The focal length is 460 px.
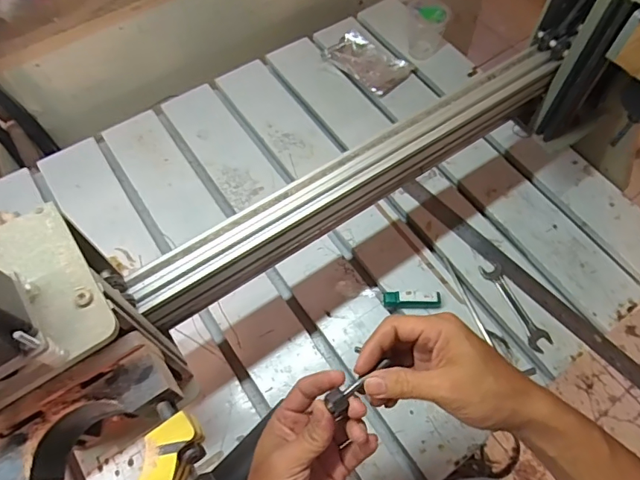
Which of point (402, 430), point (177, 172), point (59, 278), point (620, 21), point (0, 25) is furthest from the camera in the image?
point (0, 25)

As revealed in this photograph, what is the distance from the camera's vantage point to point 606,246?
2.151ft

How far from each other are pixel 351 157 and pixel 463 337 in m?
0.212

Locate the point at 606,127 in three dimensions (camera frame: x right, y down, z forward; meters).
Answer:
(0.433, -0.170, 0.685)

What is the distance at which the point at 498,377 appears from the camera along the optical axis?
34.1 cm

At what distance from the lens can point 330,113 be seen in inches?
30.24

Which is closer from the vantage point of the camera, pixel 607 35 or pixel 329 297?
pixel 607 35

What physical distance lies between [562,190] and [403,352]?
459 millimetres

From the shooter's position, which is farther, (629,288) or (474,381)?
(629,288)

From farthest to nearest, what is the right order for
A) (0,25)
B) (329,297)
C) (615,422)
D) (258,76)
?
(615,422)
(0,25)
(258,76)
(329,297)

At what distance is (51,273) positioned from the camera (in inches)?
11.49

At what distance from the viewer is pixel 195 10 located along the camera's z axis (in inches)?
35.46

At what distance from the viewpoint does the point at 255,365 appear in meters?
0.589

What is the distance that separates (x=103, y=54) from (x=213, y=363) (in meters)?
0.632

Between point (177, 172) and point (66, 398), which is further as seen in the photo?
point (177, 172)

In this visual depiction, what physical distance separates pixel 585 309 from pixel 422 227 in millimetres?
246

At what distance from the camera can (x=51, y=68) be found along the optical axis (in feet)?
2.697

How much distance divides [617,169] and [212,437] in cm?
68.7

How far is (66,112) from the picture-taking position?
0.890 metres

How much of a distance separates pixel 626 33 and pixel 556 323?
0.350 meters

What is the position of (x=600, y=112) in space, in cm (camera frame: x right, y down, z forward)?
(37.7, -17.2, 60.8)

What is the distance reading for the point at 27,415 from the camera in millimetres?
298

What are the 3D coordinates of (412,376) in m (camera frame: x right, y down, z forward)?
(0.072, 0.105, 0.354)
